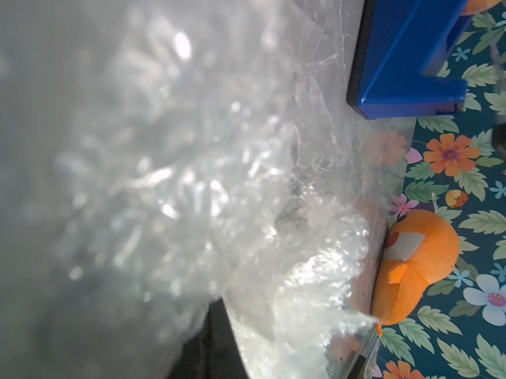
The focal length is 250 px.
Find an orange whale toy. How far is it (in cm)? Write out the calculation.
Pixel: (422, 242)
Edge pixels: (373, 298), (448, 222)
Size in pixels = √((448 − 373)² + (298 − 222)²) = 107 px
Physical size ≈ 17.8 cm
Distance from the camera = focal length × physical size / size in pixels = 250 × 17.8 / 107 = 41.6 cm
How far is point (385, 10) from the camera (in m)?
0.187
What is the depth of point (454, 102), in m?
0.170
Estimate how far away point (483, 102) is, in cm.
52.0
